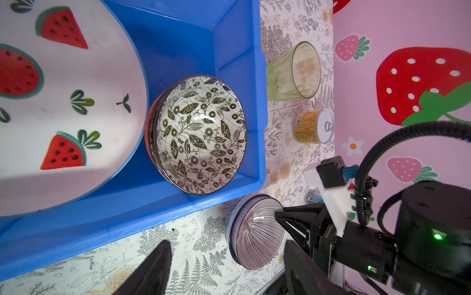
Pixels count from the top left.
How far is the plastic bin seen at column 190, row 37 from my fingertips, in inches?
10.8 in.
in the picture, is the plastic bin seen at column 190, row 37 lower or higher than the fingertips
Higher.
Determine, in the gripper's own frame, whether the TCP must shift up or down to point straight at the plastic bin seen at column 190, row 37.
Up.
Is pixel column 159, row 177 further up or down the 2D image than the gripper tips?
Up.
